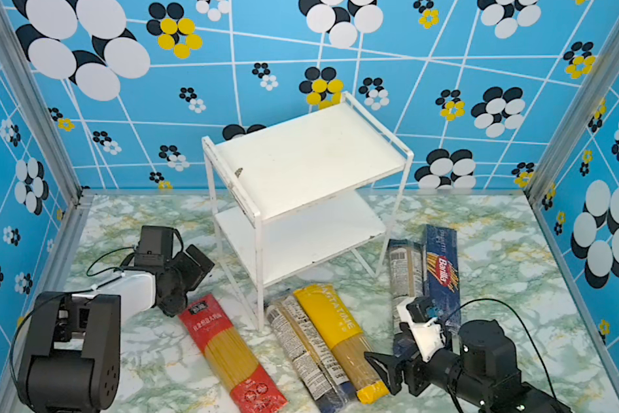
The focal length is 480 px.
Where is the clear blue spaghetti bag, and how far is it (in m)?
(294, 331), 0.942 m
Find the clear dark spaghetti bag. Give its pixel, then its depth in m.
(406, 258), 1.055 m
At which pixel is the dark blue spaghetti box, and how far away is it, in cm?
(436, 239), 108.3 cm
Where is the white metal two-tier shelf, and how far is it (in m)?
(292, 194), 0.766 m
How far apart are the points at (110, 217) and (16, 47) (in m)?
0.414
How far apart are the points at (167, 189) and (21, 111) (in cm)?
38.3
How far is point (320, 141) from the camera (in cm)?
84.8
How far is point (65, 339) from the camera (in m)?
0.569
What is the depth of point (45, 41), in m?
0.951
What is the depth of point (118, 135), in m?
1.140
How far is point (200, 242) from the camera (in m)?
1.132
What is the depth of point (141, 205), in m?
1.204
